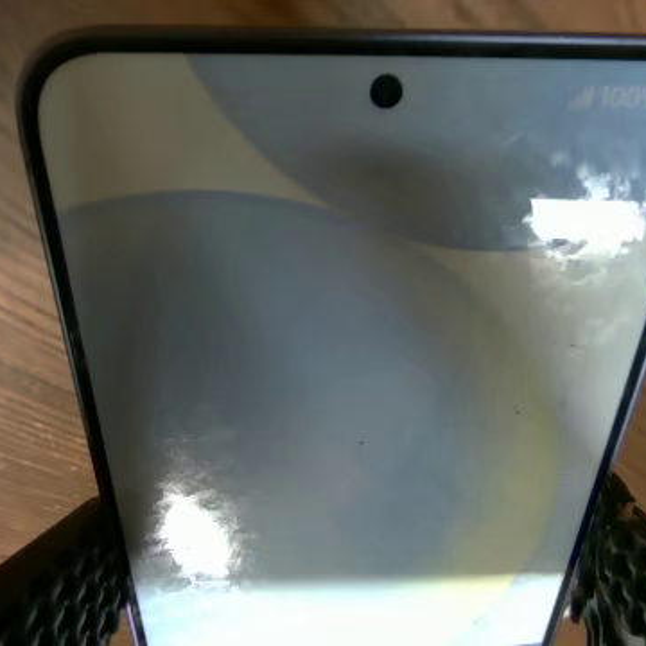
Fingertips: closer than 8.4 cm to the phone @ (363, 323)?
yep

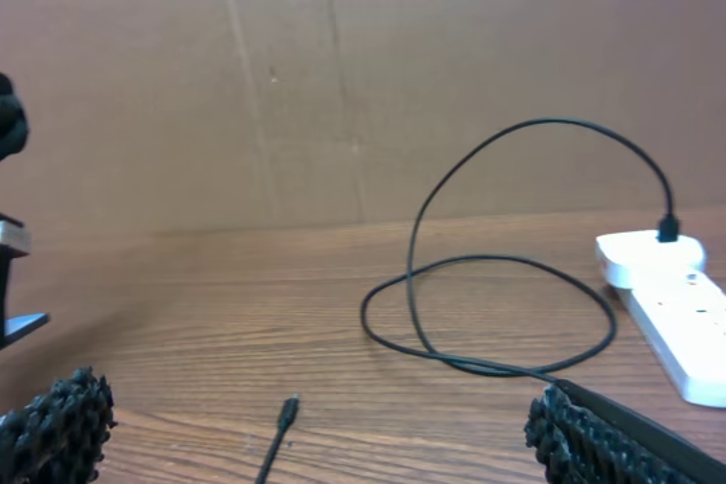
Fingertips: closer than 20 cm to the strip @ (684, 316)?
nope

